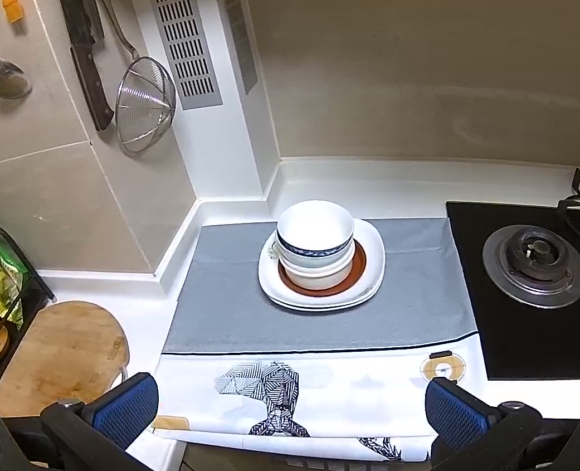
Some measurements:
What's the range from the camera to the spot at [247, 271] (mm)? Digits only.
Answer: 754
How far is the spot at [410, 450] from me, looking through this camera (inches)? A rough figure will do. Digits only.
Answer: 19
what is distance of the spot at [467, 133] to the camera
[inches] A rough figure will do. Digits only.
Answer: 32
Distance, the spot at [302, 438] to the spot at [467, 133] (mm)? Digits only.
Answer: 691
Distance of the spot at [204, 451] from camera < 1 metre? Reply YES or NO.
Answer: YES.
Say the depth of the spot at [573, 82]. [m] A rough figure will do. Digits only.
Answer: 0.68
